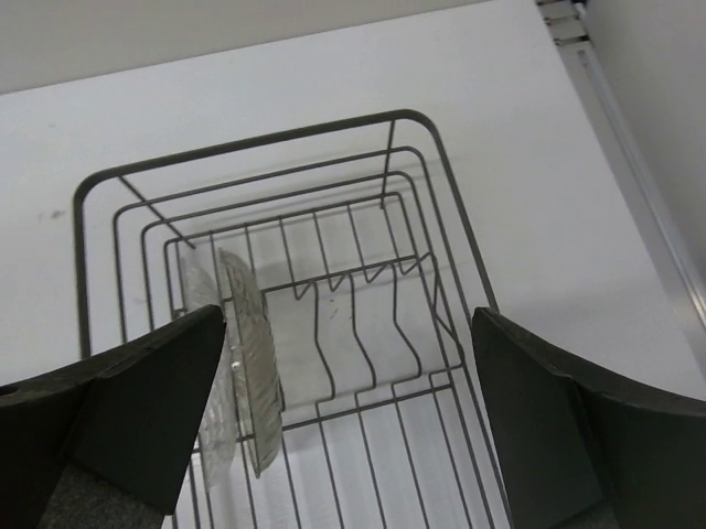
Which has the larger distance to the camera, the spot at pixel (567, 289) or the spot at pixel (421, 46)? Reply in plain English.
That would be the spot at pixel (421, 46).
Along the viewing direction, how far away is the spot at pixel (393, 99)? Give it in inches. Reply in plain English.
I'd estimate 17.0 inches.
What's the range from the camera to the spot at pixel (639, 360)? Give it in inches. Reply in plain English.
Approximately 14.4 inches.
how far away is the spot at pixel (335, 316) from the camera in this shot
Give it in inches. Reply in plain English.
14.6 inches.
